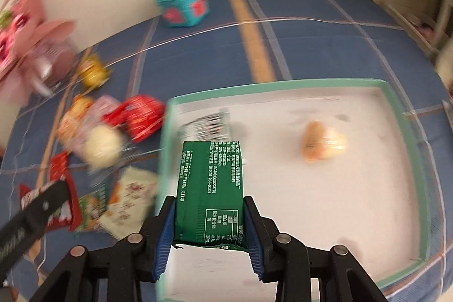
Q1. Would you mind estimating how wide the green packet located at (209, 217) is? Give it in cm.
A1. 3.9 cm.

Q2. Of the green packet located at (209, 217) and the tray, which one is farther from the camera?
A2. The tray.

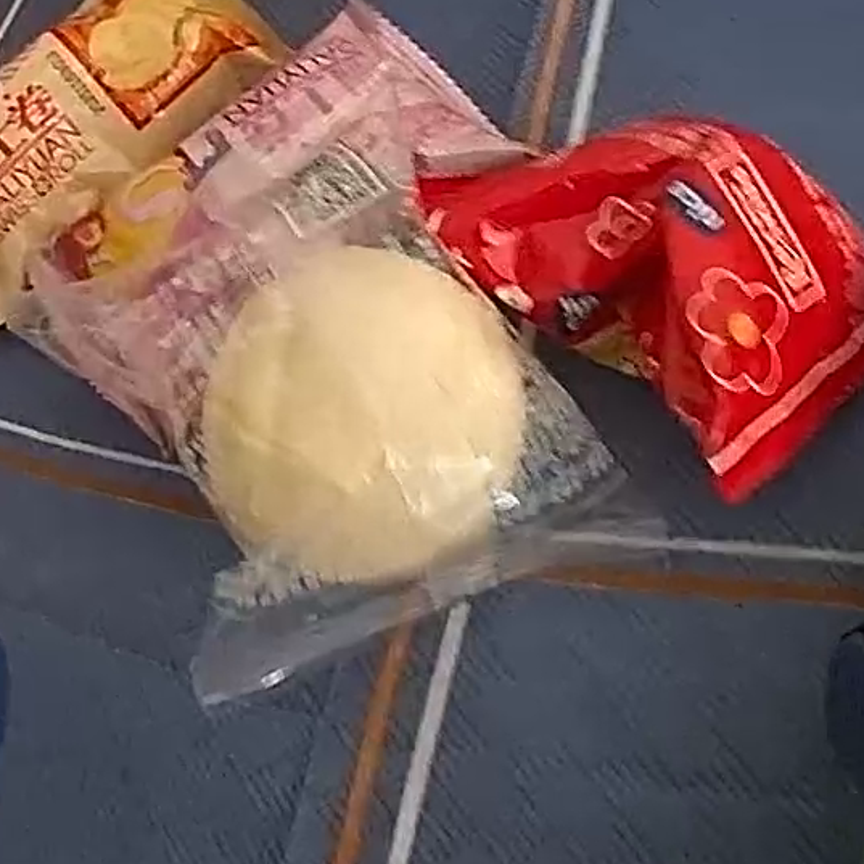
Q3. Would you mind estimating how wide the pale round bun located at (367, 385) is? Give it in cm.
A3. 5.5 cm.

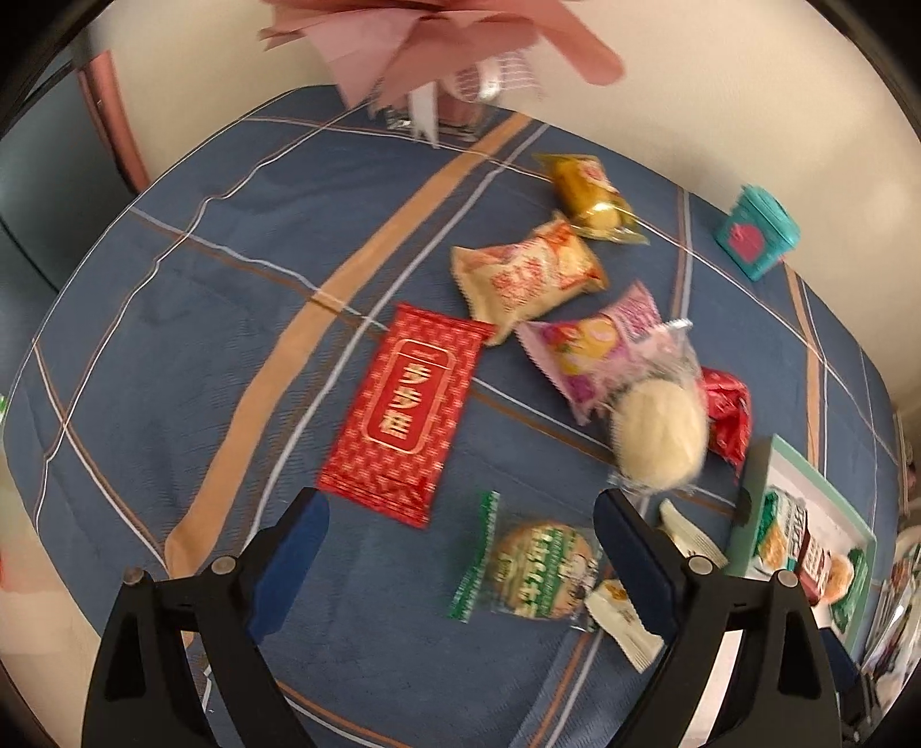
Q4. Would you mind estimating how wide the red packet located at (385, 461) is? Give it in cm.
A4. 5.5 cm.

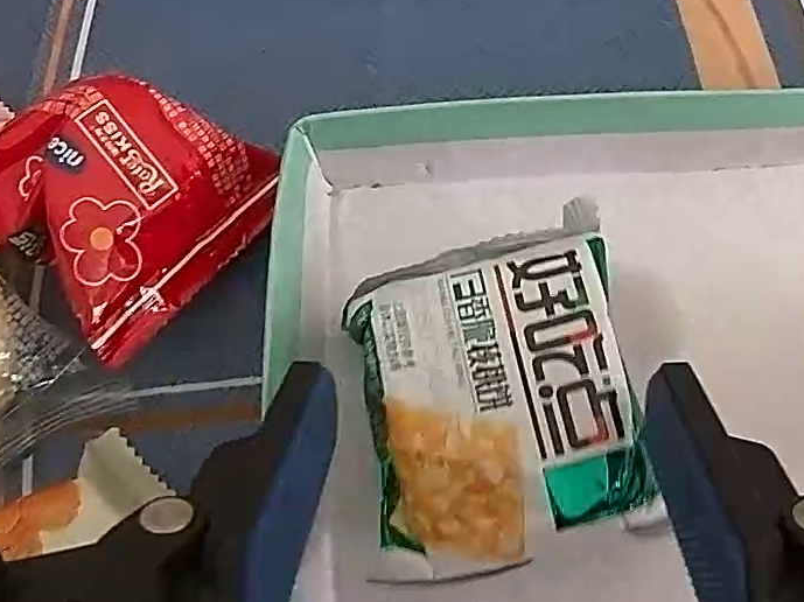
Q5. Would you mind estimating how wide the green-and-white snack pack located at (498, 392) is? Give it in cm.
A5. 4.9 cm.

